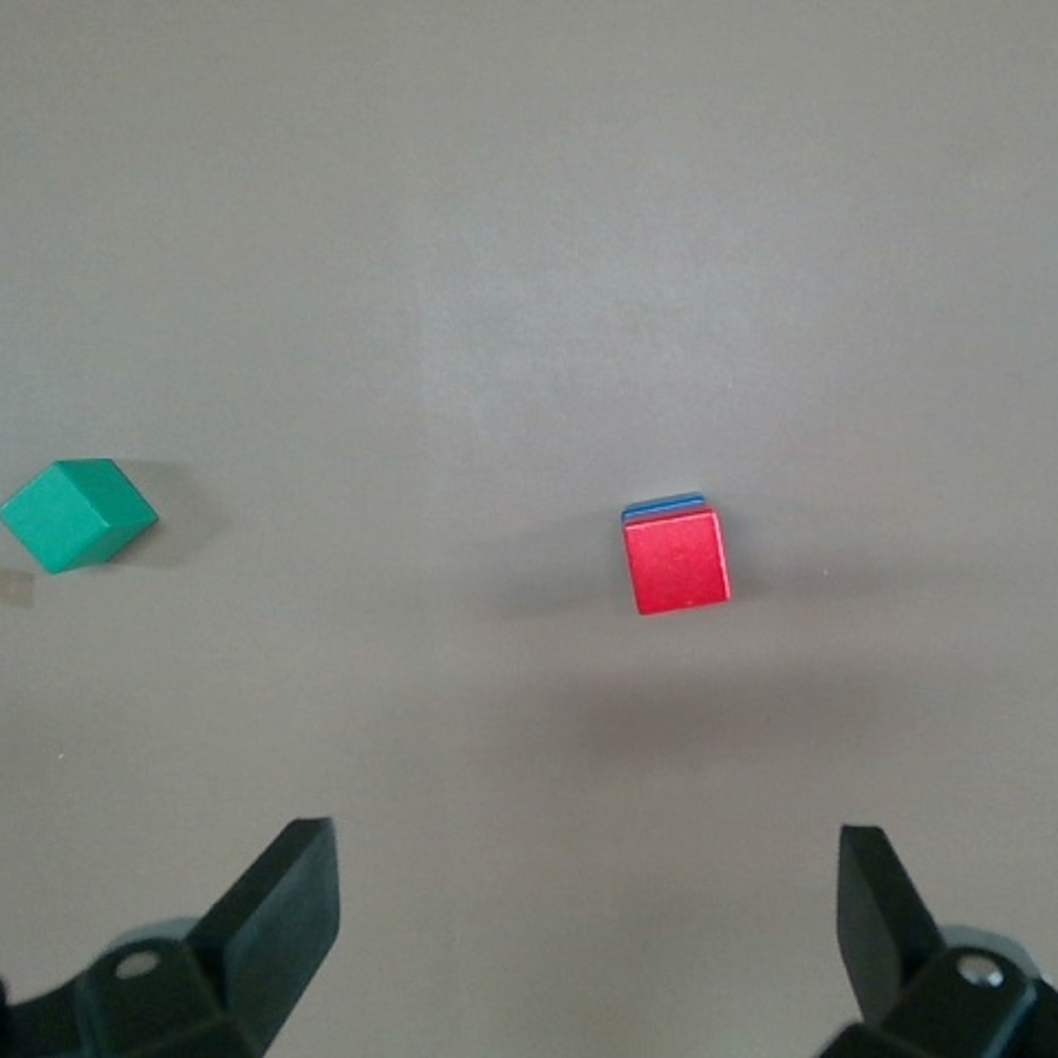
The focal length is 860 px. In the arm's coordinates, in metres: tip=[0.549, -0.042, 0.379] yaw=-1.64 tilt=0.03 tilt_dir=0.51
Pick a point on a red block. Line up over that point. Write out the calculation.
Red block: at (673, 549)
Where the gripper would land: (634, 595)
Offset right in the picture ~ 0.020 m
Offset up in the picture ~ 0.024 m
Picture right, in the arm's axes = (cos(yaw), sin(yaw)) = (cos(-1.64), sin(-1.64)) = (-0.069, -0.998)
Picture up, in the arm's axes = (-sin(yaw), cos(yaw)) = (0.998, -0.069)
Move = offset right * picture right + offset up * picture up = 0.020 * (-0.069, -0.998) + 0.024 * (0.998, -0.069) = (0.023, -0.022) m
Goal = tip + move = (0.549, -0.042) + (0.023, -0.022) = (0.572, -0.064) m
Length of the move = sqrt(0.023**2 + (-0.022)**2) = 0.032 m
Lined up before the move (within 0.02 m)? 0.032 >= 0.02, so no
